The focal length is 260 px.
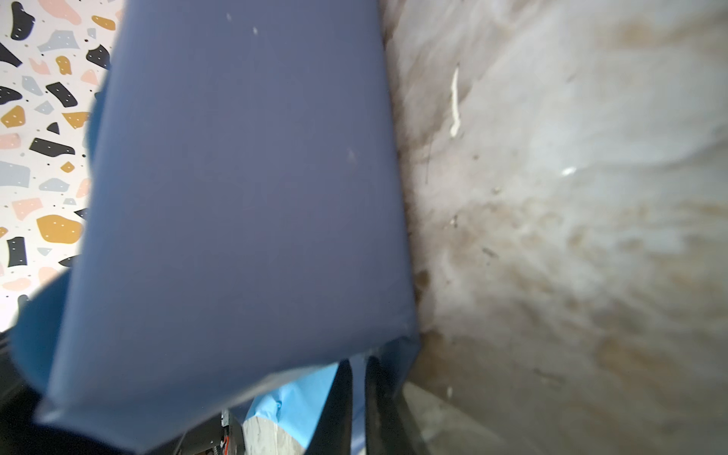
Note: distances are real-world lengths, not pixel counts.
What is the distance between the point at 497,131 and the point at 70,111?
77.4cm

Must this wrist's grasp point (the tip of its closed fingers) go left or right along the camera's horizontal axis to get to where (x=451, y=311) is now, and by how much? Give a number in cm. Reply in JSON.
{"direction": "right", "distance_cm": 2.7}

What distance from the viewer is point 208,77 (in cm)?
6.6

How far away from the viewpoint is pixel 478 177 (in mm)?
67

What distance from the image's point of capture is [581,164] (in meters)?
0.049

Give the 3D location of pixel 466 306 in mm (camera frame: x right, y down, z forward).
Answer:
(29, 20, 68)

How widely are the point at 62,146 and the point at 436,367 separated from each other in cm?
76.9

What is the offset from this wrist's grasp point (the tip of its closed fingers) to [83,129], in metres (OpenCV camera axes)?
(-0.559, -0.233, 0.423)

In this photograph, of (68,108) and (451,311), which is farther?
(68,108)

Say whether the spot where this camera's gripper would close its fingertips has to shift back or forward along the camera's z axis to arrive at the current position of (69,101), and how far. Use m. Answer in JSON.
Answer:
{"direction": "forward", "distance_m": 0.409}

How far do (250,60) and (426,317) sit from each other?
0.087 meters

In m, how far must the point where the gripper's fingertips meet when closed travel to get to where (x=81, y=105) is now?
0.749

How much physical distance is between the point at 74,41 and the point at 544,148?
2.653ft

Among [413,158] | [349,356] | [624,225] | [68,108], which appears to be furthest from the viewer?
[68,108]

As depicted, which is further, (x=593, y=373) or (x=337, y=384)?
(x=337, y=384)

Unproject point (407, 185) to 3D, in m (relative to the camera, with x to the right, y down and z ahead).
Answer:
(0.017, -0.013, 0.090)

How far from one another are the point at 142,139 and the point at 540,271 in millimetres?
91

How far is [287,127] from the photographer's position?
0.233 feet

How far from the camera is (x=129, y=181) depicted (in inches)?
2.09

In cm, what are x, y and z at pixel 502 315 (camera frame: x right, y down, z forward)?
(3.4, 2.0, 6.0)

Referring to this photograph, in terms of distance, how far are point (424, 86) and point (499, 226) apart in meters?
0.051

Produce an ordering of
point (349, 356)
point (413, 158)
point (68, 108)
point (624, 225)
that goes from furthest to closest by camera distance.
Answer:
point (68, 108) > point (413, 158) > point (349, 356) > point (624, 225)

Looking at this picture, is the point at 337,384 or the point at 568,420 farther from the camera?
the point at 337,384

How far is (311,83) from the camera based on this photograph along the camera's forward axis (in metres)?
0.078

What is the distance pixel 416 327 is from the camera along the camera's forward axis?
7.9 centimetres

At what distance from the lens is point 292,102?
7.3 cm

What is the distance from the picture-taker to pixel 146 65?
2.37 inches
